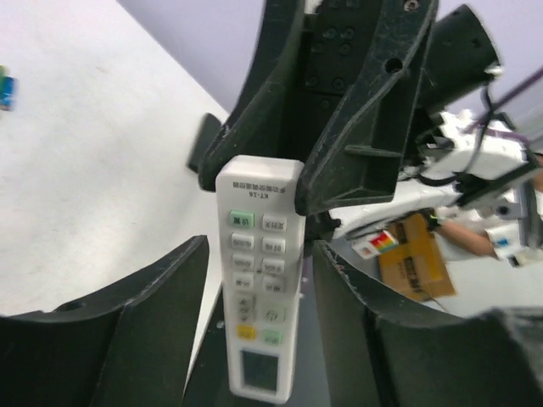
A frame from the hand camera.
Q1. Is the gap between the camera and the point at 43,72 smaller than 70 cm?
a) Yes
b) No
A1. a

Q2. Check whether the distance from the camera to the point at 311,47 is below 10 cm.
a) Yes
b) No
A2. b

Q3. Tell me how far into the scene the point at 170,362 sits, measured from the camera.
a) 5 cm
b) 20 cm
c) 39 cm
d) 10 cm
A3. d

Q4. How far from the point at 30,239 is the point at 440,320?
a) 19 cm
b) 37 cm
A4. b

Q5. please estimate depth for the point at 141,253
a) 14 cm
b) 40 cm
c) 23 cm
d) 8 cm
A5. b

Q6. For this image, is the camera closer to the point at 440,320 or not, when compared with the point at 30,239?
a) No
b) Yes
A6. b

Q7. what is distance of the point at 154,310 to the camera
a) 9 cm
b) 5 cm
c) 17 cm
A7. a

